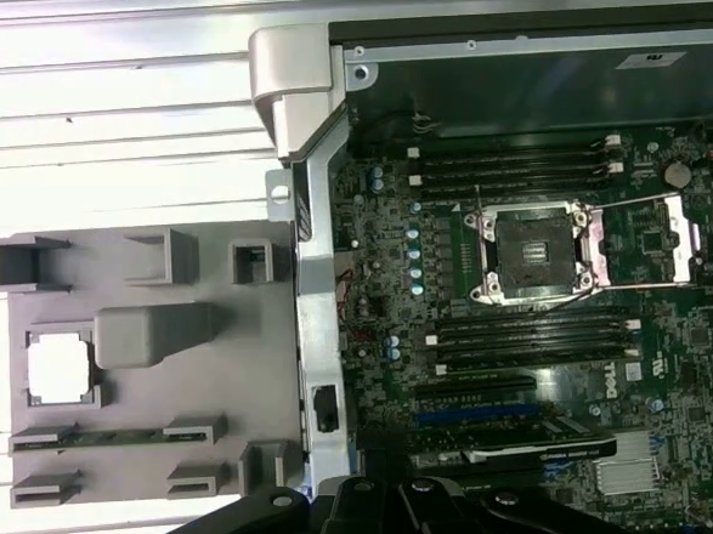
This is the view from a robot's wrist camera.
lens-to-spot at <203, 109> distance	0.38 metres
line length the spot at <203, 109> to the spot at <634, 73>	0.30 metres
depth reading for the spot at <634, 73>	0.27 metres
3D dist the spot at <582, 439> to the spot at <5, 335>	0.42 metres
